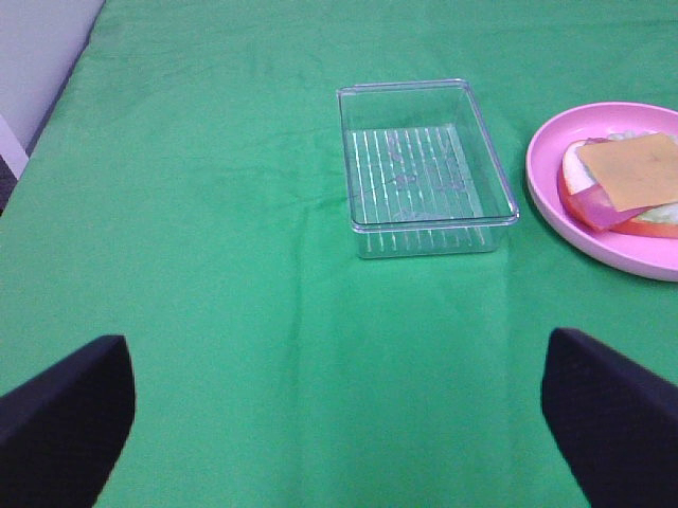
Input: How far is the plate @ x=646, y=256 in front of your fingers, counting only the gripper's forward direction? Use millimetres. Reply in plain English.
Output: The plate is 297 mm ahead.
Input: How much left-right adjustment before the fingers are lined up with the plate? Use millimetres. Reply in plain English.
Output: It comes to 262 mm right.
